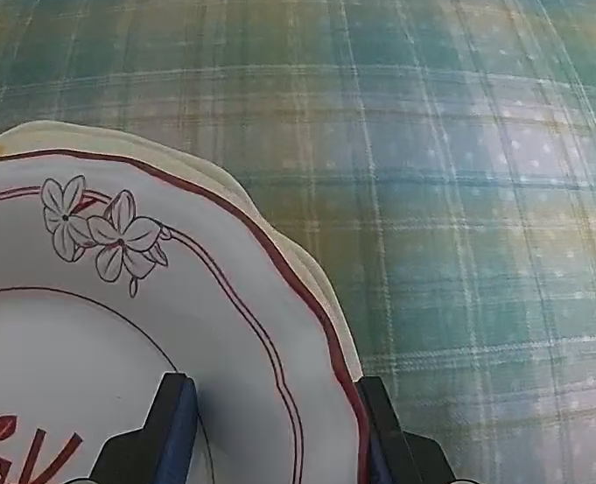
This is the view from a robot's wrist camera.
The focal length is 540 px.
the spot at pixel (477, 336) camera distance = 18.1 centimetres
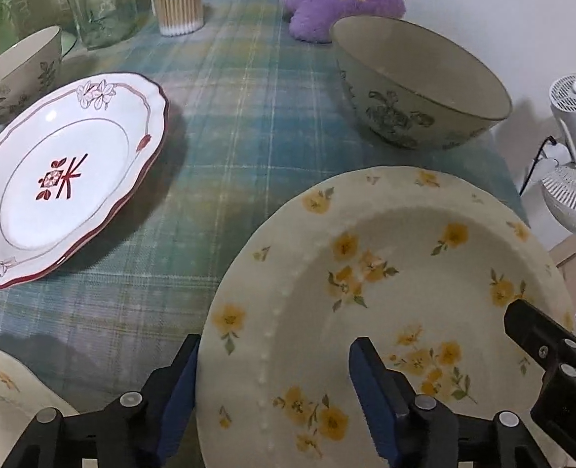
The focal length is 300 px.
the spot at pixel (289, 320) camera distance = 11.2 centimetres
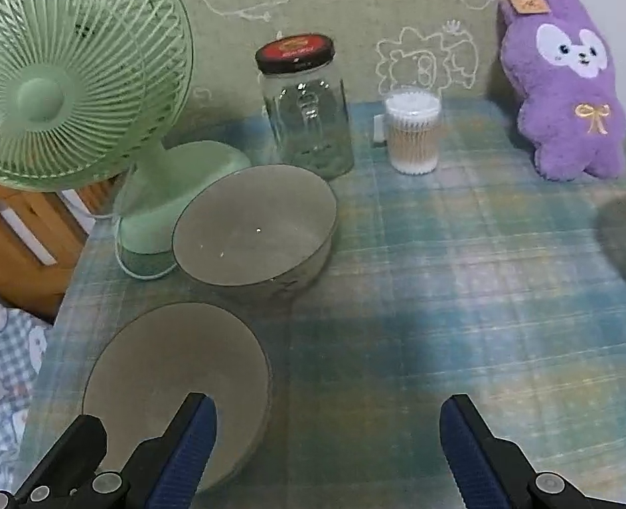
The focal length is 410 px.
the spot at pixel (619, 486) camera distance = 18.1 centimetres
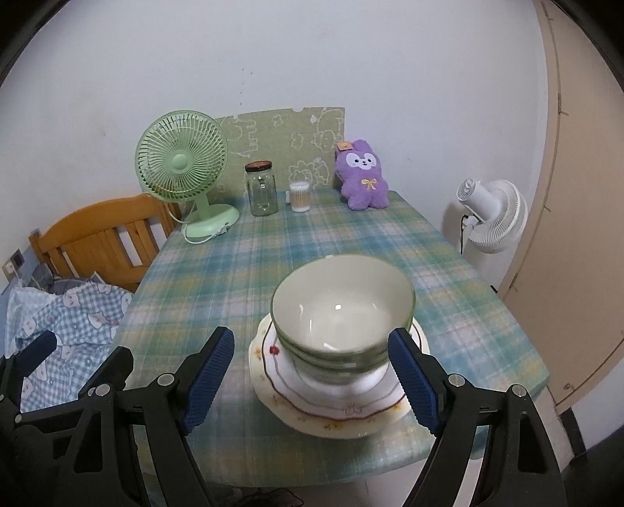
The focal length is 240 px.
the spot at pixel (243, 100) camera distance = 54.5 centimetres
